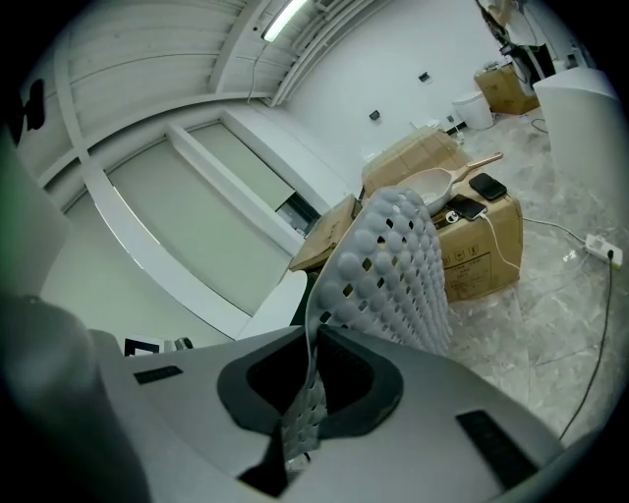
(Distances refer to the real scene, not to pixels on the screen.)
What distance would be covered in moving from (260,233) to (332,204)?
1.120 meters

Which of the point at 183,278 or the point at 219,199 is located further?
the point at 219,199

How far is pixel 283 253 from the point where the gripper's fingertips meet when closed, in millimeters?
1481

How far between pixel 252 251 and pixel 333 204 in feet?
4.347

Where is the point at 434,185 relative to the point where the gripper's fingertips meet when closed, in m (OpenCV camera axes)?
(0.506, -0.336, 0.381)

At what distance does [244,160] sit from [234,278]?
1.470 m

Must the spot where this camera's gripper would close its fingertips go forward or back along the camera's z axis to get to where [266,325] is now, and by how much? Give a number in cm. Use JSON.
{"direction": "forward", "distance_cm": 76.4}

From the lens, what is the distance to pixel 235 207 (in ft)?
4.433

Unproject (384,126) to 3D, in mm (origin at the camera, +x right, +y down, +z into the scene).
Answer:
(1196, -2186, 1952)

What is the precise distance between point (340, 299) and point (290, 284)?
2.872 ft

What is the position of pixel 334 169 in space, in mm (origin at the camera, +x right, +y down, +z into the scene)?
(358, -1551, 2528)

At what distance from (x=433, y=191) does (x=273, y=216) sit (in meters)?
1.267

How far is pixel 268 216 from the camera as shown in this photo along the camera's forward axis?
1.354 meters

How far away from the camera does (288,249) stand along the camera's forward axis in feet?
5.120

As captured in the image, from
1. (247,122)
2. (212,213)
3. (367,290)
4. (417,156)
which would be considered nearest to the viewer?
(367,290)

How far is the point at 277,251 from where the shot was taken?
1.515 m

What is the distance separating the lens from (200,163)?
3.686ft

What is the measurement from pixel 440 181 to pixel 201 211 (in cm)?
167.9

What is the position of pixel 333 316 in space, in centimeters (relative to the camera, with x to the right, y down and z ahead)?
(1.3, 4.6, 10.1)

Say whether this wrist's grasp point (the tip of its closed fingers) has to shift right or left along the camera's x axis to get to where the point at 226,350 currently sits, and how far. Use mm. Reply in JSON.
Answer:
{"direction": "left", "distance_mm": 39}

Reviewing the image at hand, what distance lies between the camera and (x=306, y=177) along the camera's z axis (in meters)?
1.896

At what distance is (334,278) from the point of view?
104mm

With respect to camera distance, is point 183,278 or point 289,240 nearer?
point 183,278

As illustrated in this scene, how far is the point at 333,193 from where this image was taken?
2.202 meters

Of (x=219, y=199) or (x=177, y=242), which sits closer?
(x=177, y=242)

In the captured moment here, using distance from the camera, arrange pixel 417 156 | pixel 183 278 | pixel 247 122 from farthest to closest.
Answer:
pixel 247 122 → pixel 183 278 → pixel 417 156

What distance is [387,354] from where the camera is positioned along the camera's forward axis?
5.9 cm
